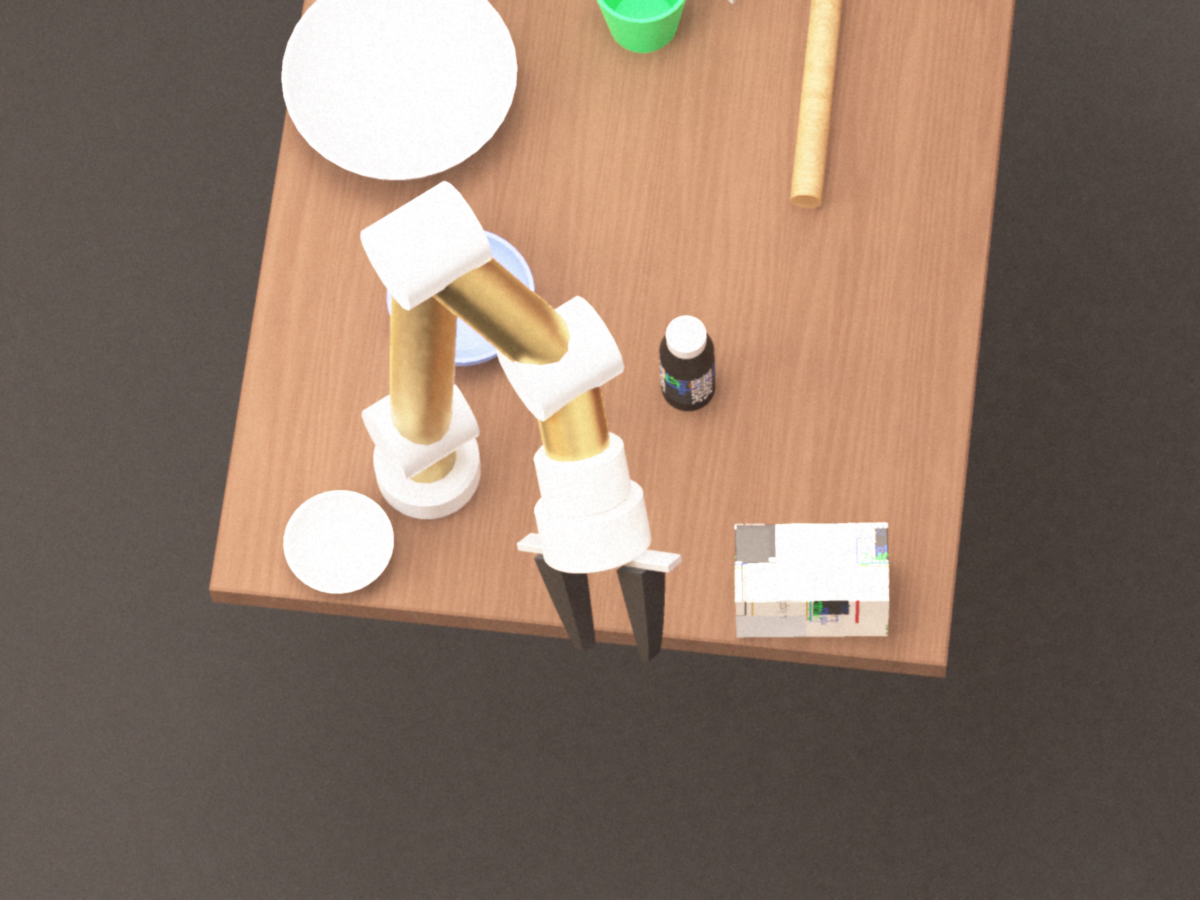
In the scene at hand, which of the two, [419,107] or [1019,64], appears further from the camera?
[1019,64]

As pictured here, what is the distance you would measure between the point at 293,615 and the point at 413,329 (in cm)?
110.9

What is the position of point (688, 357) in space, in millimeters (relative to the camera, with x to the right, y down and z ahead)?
(68, -71, 4023)

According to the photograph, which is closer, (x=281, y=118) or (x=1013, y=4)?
(x=1013, y=4)

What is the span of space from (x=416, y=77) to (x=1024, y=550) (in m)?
0.860

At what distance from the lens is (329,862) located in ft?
15.344

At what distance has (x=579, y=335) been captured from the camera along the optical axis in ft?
12.038

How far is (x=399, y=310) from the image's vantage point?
3.675m

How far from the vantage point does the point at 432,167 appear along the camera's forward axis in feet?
13.661

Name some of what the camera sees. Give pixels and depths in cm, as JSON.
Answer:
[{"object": "box", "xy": [811, 580], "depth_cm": 396.4}, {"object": "bowl", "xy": [399, 82], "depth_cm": 421.8}]

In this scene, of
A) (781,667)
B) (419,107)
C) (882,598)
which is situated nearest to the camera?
(882,598)

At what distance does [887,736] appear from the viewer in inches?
185.24

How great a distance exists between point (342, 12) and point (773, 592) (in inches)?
24.44

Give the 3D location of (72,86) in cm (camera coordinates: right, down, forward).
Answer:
(-50.1, -34.5, 498.1)

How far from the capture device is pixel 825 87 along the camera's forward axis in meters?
4.182

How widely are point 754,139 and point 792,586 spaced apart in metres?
0.421

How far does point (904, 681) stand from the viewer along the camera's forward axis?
4725 mm

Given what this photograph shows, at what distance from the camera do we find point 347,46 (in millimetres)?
4219
